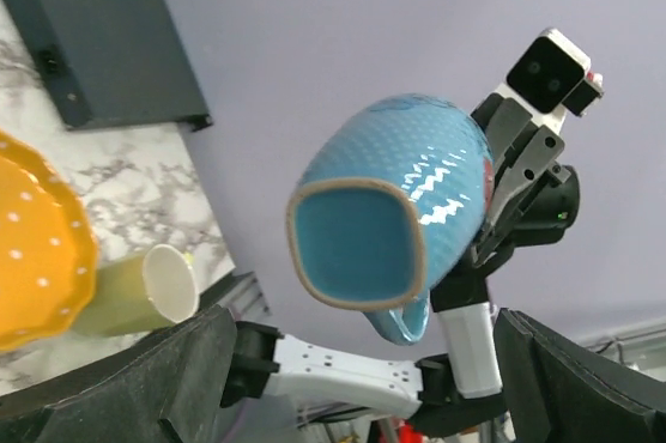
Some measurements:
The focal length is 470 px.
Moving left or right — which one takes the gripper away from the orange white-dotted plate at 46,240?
right
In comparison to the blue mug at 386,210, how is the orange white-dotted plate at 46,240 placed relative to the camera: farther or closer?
farther
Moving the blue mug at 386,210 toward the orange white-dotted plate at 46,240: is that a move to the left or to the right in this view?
left
